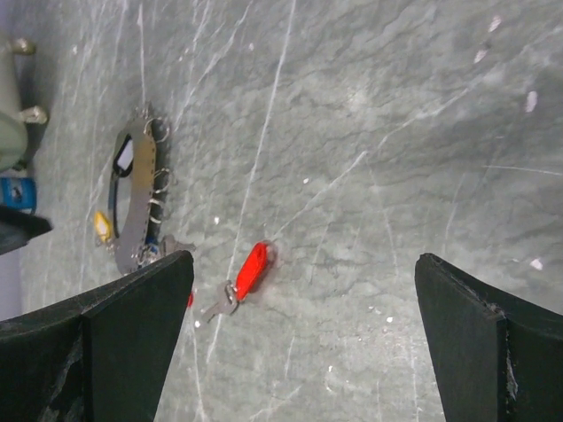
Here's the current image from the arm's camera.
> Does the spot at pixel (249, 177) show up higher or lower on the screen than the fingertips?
higher
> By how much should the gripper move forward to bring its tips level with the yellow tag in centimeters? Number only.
19.4
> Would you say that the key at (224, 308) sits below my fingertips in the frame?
yes
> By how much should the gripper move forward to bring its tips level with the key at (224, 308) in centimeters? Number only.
5.3
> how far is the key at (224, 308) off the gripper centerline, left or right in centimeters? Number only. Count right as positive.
-6.8
